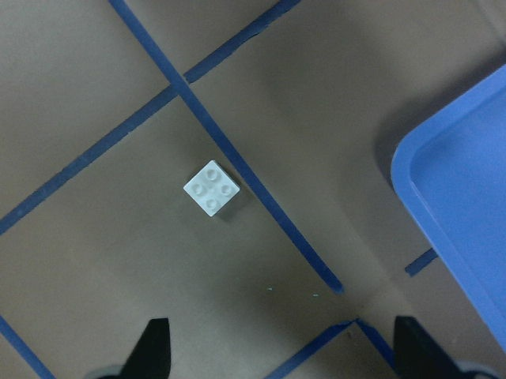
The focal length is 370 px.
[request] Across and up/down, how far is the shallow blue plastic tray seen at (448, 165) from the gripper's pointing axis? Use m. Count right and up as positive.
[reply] 0.147, 0.062
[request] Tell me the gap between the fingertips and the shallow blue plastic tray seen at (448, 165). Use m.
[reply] 0.222
